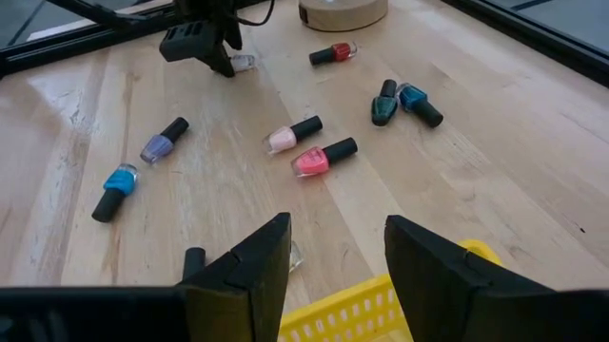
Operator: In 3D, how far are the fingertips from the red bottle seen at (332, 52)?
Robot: It's 33.7 centimetres.
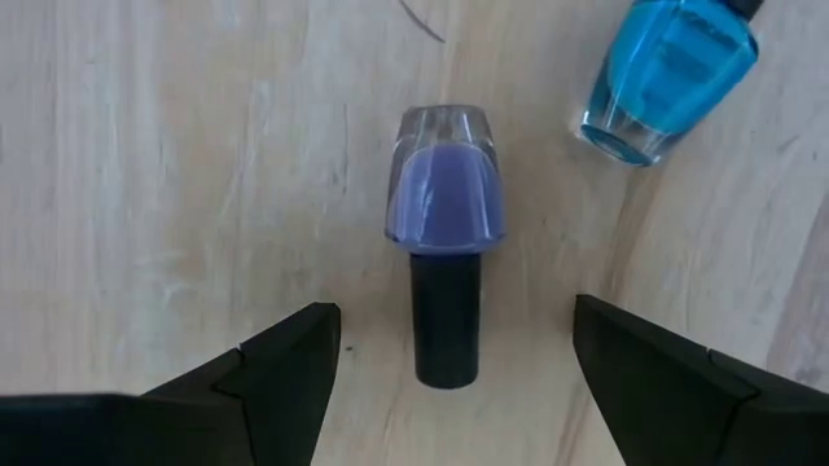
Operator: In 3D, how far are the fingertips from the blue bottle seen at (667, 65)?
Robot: It's 7.0 centimetres.
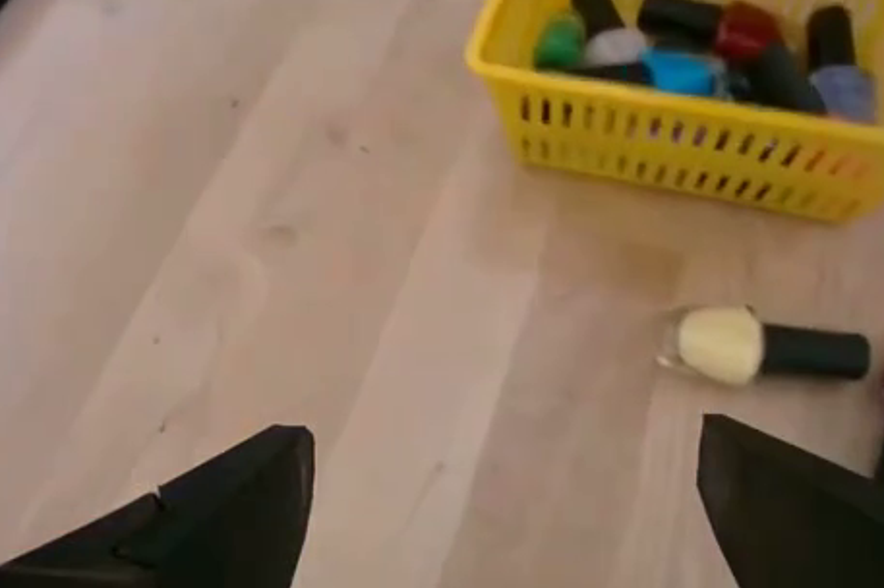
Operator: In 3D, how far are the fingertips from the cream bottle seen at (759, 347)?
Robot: It's 12.1 centimetres.
